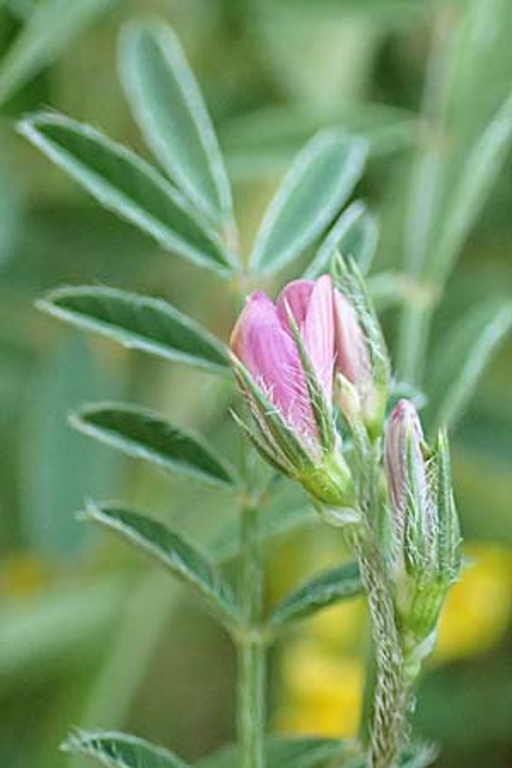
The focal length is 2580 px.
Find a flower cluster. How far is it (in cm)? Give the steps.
Pixel: (309, 444)
Opposite edges: (282, 294), (432, 642)
Apparent size = √((432 - 282)² + (642 - 294)²) = 379 px
True size ≈ 1.9 cm
Distance from the camera = focal length × true size / apparent size = 2580 × 1.9 / 379 = 12.9 cm
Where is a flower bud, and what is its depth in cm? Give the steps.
Pixel: (418, 529)
Opposite edges: (405, 400), (415, 673)
Apparent size = √((415 - 405)² + (673 - 400)²) = 273 px
True size ≈ 1.4 cm
Distance from the camera = focal length × true size / apparent size = 2580 × 1.4 / 273 = 13.2 cm
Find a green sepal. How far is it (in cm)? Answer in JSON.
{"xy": [448, 514], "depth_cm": 12.8}
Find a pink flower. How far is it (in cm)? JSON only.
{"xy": [282, 349], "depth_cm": 13.1}
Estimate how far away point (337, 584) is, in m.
0.149
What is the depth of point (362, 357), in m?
0.134
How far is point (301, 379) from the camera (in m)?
0.130
